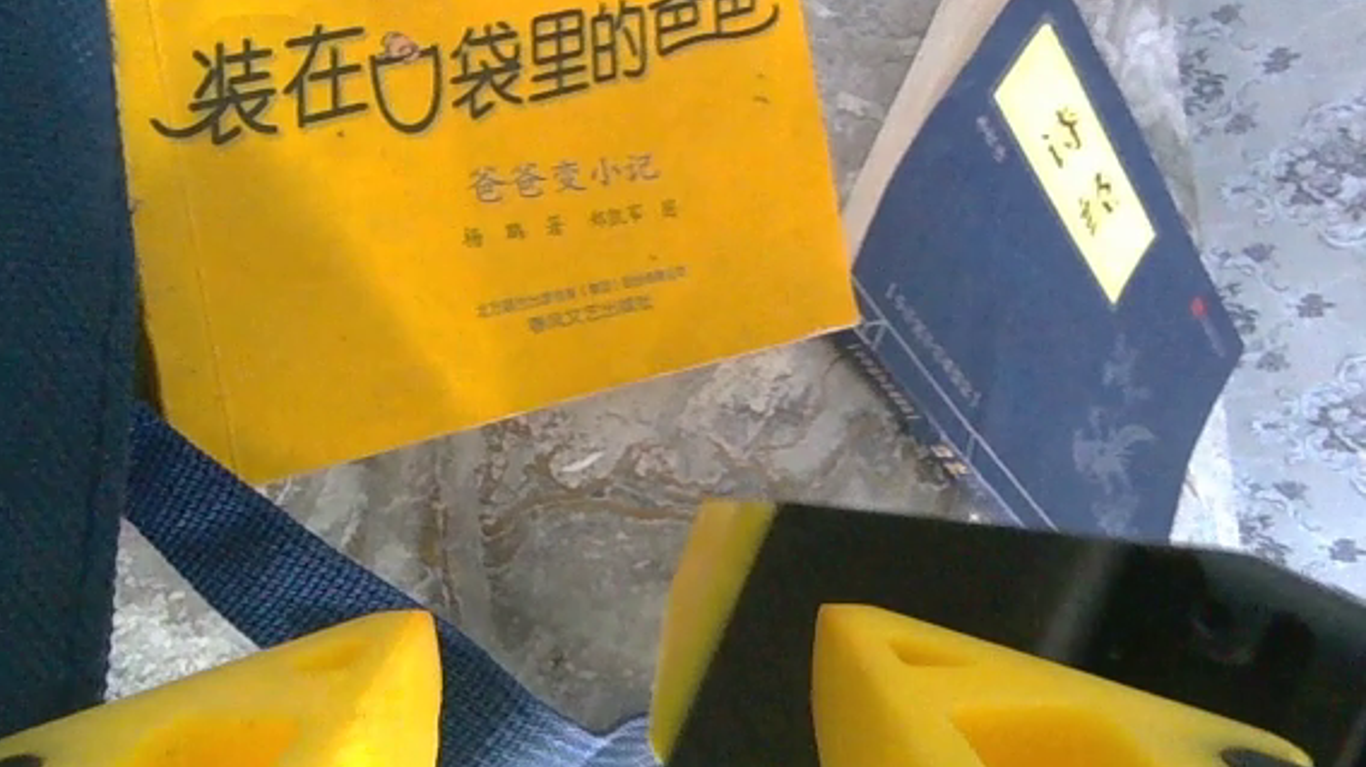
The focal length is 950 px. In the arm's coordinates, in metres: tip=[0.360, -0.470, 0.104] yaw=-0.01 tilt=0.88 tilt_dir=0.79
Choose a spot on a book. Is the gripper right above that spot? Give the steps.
Book: pixel (1047, 335)
Spot straight below the gripper: (344, 584)
Gap right in the image ≈ 0.214 m
Gap up in the image ≈ 0.053 m
Image right, in the arm's axes = (cos(yaw), sin(yaw)) = (cos(-0.01), sin(-0.01)) = (1.000, -0.010)
Image up, in the arm's axes = (-sin(yaw), cos(yaw)) = (0.010, 1.000)
Move = gap right × image right + gap up × image up = 0.214 × (1.000, -0.010) + 0.053 × (0.010, 1.000) = (0.215, 0.051) m
New position = tip + move = (0.360, -0.470) + (0.215, 0.051) = (0.575, -0.419) m
Length of the move = √(0.215² + 0.051²) = 0.221 m
Lined up (within 0.02 m)? 0.221 ≥ 0.02, so no
